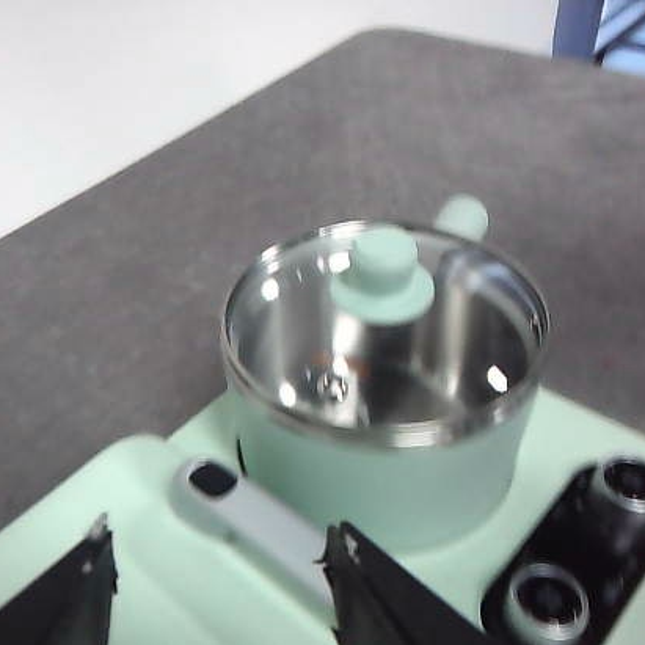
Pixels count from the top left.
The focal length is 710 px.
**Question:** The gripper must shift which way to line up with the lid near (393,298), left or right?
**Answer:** Right.

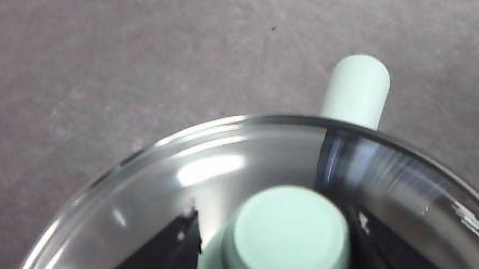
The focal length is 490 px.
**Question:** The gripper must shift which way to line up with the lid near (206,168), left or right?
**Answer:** Left.

